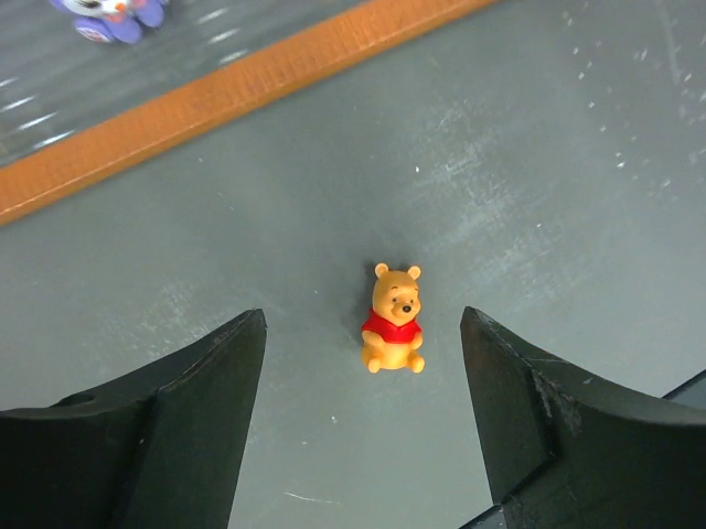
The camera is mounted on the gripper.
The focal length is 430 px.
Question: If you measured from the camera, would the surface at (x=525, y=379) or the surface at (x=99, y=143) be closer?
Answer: The surface at (x=525, y=379).

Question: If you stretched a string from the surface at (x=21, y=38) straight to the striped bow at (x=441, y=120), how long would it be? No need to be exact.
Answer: I can't find the striped bow in this picture.

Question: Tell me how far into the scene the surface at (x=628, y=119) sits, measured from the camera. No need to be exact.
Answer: ~23 centimetres.

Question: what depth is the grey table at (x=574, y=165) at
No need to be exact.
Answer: ~23 centimetres.

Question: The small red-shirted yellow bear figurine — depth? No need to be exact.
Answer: ~21 centimetres.

